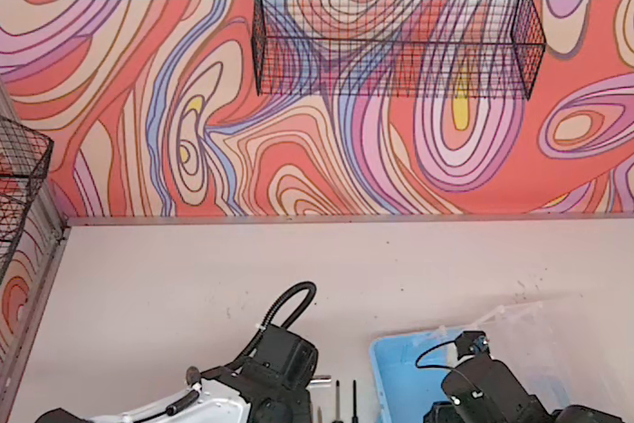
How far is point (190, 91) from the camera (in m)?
1.079
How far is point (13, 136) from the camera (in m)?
0.865
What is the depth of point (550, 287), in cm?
114.9
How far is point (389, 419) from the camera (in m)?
0.895
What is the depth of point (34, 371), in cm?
104.1
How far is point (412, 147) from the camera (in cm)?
117.5
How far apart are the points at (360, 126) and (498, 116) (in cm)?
23.7
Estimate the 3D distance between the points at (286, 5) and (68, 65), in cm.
35.4
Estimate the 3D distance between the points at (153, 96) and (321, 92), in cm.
27.4
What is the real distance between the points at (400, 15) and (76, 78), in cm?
51.7
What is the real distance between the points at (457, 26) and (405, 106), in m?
0.157
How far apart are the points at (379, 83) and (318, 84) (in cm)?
10.0
